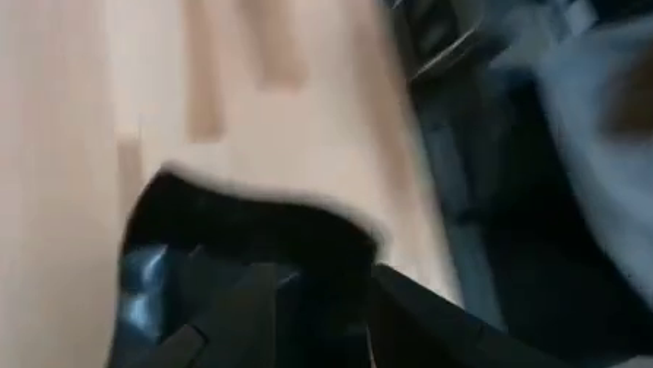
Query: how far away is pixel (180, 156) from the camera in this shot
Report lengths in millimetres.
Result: approximately 190 millimetres
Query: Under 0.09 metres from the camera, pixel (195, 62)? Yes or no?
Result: no
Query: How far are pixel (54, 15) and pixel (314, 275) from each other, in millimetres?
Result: approximately 150 millimetres
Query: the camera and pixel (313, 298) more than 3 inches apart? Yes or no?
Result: yes
